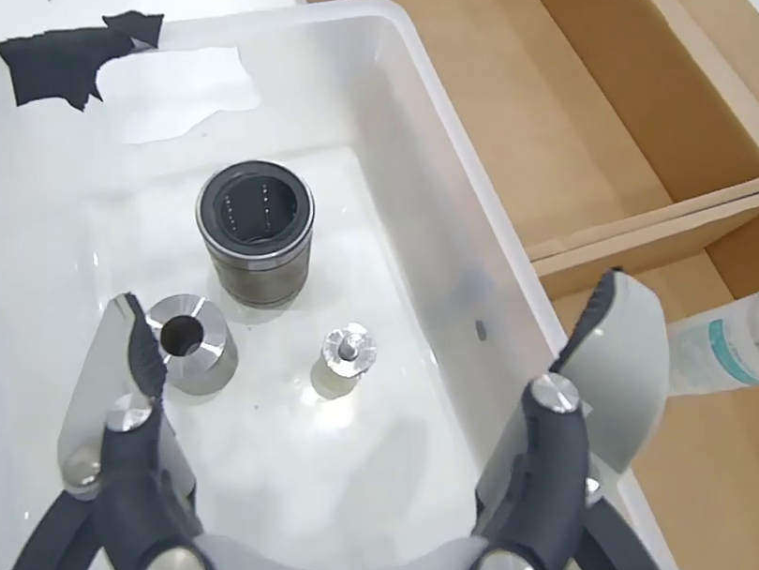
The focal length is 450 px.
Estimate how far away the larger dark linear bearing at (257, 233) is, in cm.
19.5
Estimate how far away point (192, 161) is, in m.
0.265
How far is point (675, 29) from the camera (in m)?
0.284
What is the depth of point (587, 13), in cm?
33.5
